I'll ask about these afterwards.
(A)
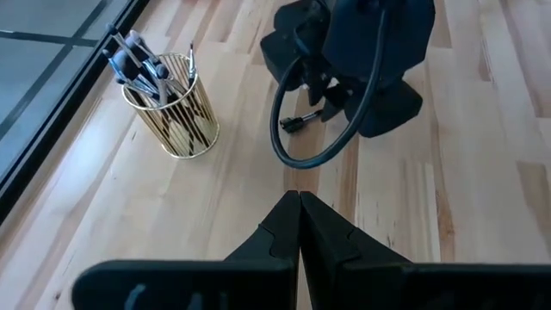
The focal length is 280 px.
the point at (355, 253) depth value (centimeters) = 6
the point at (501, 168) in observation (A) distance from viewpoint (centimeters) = 32
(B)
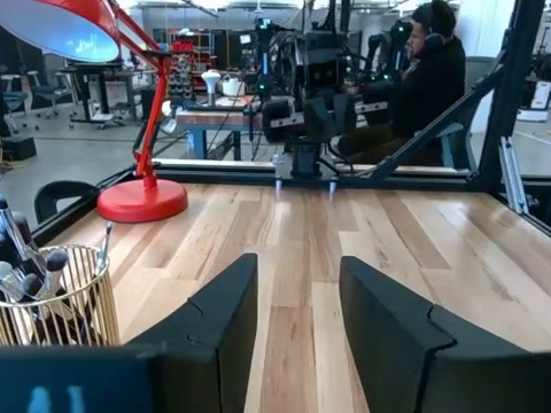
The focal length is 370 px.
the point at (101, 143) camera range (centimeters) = 456
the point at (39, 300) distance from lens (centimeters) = 23
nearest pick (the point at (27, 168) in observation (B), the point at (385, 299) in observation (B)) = point at (385, 299) in observation (B)
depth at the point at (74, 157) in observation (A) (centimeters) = 37
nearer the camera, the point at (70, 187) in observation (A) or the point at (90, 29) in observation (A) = point at (70, 187) in observation (A)
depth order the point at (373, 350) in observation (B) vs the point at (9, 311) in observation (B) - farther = point at (9, 311) in observation (B)
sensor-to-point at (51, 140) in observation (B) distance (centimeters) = 461
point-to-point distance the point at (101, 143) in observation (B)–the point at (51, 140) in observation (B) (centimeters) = 67
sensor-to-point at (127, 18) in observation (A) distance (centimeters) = 50
